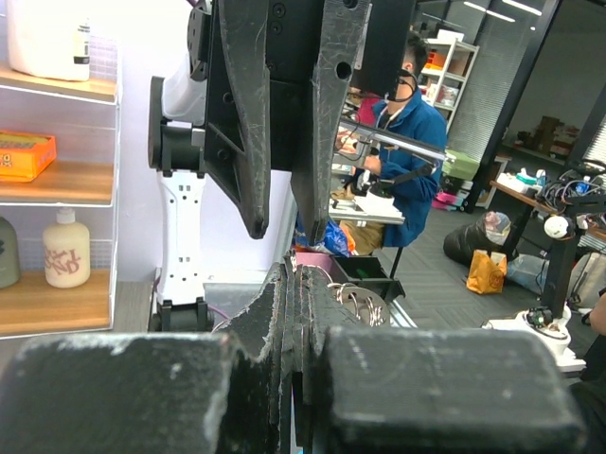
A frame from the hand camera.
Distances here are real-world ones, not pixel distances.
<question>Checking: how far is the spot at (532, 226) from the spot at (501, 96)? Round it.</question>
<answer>5 ft.</answer>
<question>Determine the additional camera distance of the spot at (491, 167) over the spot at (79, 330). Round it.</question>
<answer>13 ft.</answer>
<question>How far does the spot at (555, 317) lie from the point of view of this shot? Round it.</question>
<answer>3 ft.</answer>
